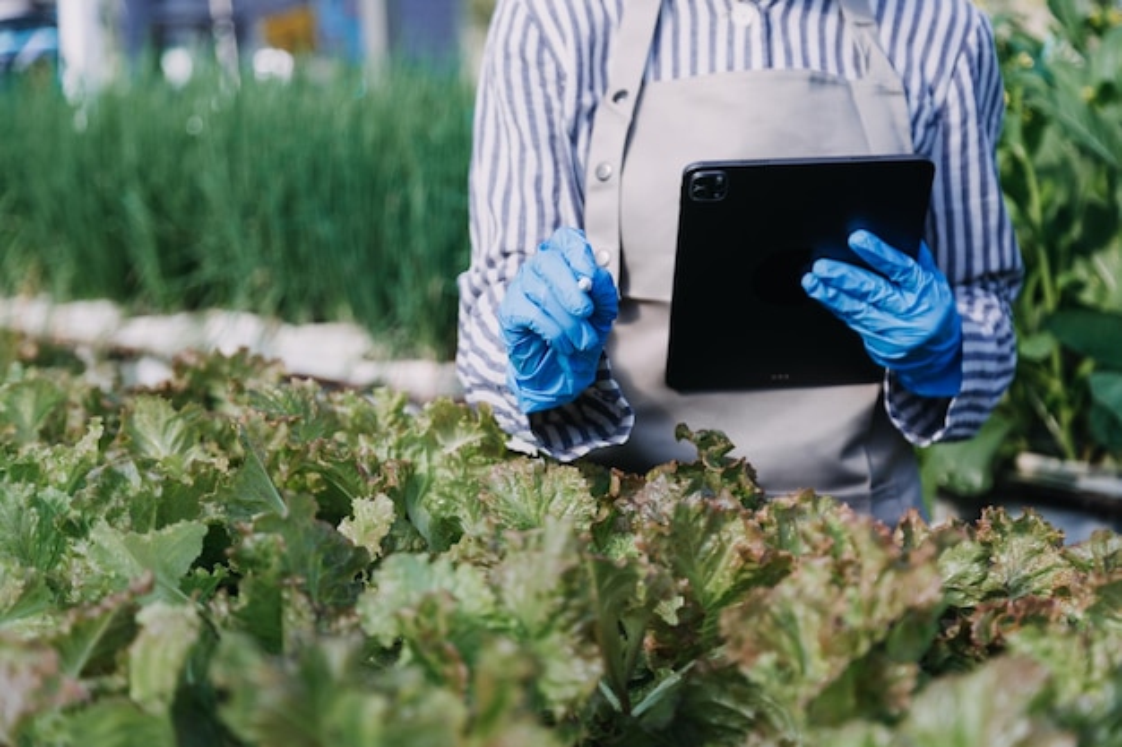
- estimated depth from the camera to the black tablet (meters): 1.61
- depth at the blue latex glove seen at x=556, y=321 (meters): 1.49
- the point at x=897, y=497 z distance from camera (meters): 1.77
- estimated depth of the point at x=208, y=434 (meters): 1.50
